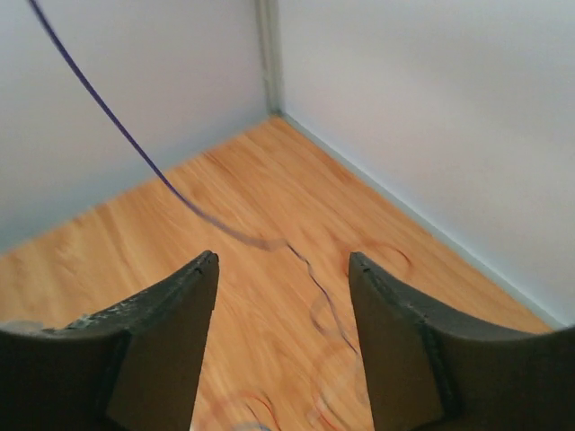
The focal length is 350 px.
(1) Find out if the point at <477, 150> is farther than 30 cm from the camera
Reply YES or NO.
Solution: YES.
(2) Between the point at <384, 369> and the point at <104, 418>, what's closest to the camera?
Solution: The point at <104, 418>.
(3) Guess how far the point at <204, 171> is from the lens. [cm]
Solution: Approx. 75.5 cm.
